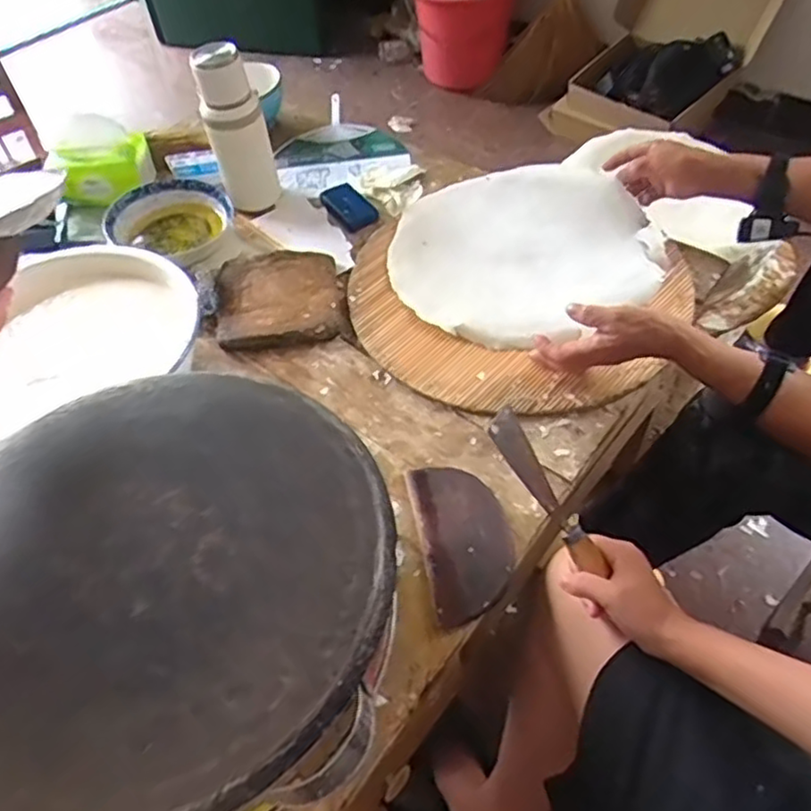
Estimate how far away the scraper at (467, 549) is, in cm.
66.0
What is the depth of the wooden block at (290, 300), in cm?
87.9
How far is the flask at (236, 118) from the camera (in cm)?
96.7
